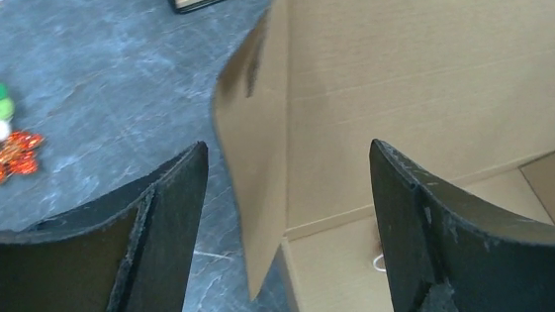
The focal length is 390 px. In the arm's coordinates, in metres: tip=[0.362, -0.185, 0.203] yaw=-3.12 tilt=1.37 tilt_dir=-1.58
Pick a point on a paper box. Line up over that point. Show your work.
Paper box: at (432, 23)
Going straight down, the gripper lands at: (258, 233)
Gap right in the image ≈ 0.063 m
Gap up in the image ≈ 0.060 m
Image right, in the arm's axes = (cos(yaw), sin(yaw)) = (cos(-3.12), sin(-3.12)) = (-1.000, -0.022)
Image up, in the arm's axes = (-sin(yaw), cos(yaw)) = (0.022, -1.000)
Move = gap right × image right + gap up × image up = 0.063 × (-1.000, -0.022) + 0.060 × (0.022, -1.000) = (-0.062, -0.061) m
Target = tip + move = (0.362, -0.185) + (-0.062, -0.061) = (0.300, -0.246) m
Distance to move = √((-0.062)² + (-0.061)²) = 0.087 m
Lined up already (within 0.02 m)? 0.087 ≥ 0.02, so no
